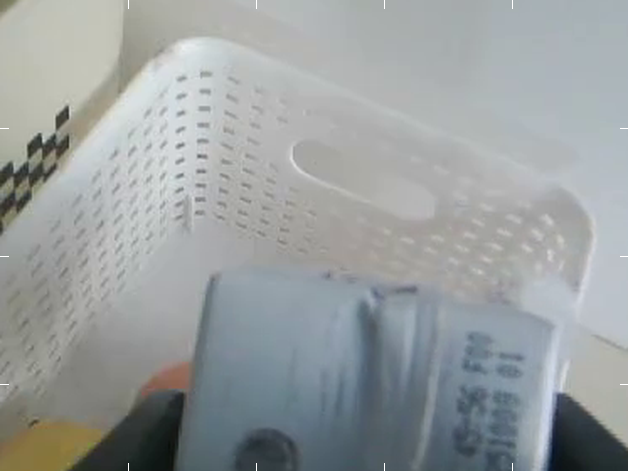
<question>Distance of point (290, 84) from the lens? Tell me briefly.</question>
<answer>The camera sees point (290, 84) at a depth of 266 millimetres.</answer>
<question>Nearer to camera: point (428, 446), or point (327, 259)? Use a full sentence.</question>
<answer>Between point (428, 446) and point (327, 259), the one closer to the camera is point (428, 446).</answer>
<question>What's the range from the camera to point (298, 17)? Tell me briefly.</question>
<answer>Measured from the camera, point (298, 17) is 274 millimetres away.</answer>
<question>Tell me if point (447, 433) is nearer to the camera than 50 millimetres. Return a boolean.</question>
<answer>False</answer>
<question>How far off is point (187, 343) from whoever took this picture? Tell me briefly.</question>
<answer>The range from the camera to point (187, 343) is 296 millimetres.</answer>
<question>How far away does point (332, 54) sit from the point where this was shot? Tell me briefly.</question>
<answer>Point (332, 54) has a depth from the camera of 280 millimetres.</answer>
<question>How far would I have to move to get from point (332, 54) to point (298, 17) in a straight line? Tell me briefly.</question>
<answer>The 3D distance between point (332, 54) and point (298, 17) comes to 17 millimetres.</answer>
